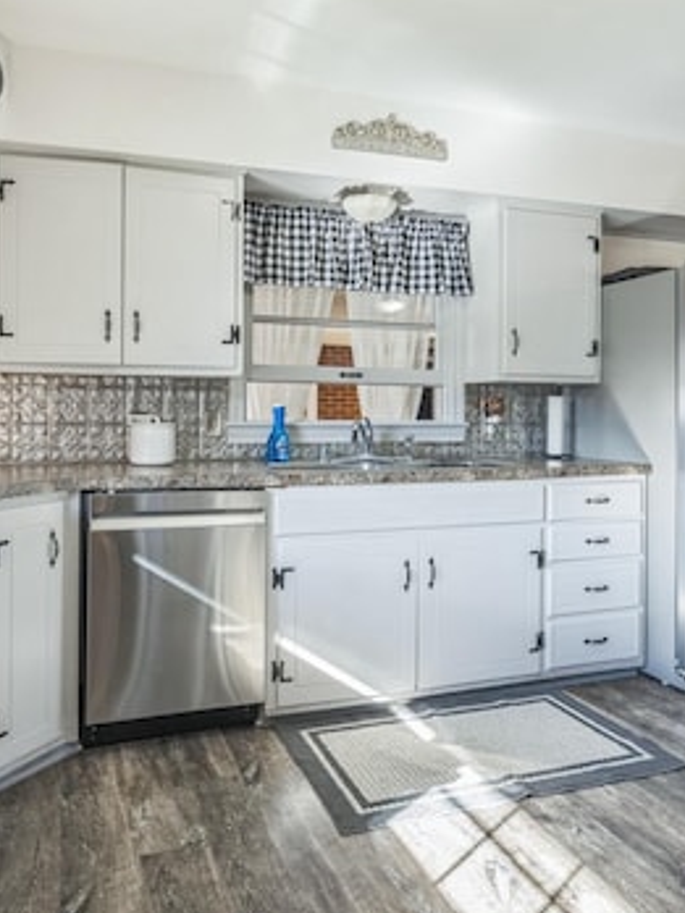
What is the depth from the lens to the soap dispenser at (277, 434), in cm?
333.0
